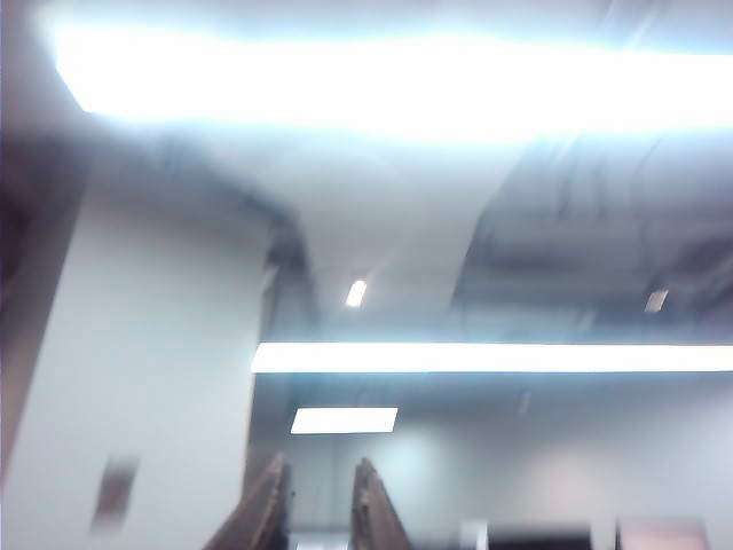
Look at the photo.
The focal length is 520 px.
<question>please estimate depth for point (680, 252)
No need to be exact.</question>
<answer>244 cm</answer>
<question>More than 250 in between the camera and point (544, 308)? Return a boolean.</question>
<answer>False</answer>
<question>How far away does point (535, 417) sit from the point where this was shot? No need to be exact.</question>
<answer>320 cm</answer>
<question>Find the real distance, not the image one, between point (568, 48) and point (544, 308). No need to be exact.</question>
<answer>181 cm</answer>
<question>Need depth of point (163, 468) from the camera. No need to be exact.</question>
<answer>136 cm</answer>
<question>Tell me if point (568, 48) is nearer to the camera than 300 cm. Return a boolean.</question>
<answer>True</answer>
